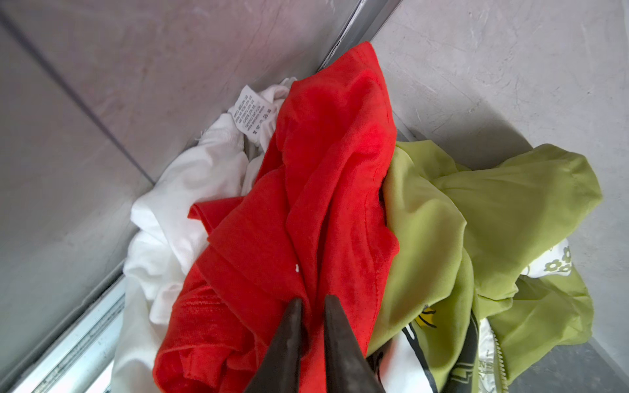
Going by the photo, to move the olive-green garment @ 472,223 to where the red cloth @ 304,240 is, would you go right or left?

left

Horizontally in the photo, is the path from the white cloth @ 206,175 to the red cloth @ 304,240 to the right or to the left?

right

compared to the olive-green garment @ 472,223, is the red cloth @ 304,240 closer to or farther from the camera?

closer

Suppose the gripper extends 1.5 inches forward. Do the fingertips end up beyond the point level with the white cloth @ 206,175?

no

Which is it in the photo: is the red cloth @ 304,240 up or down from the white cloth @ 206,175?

down

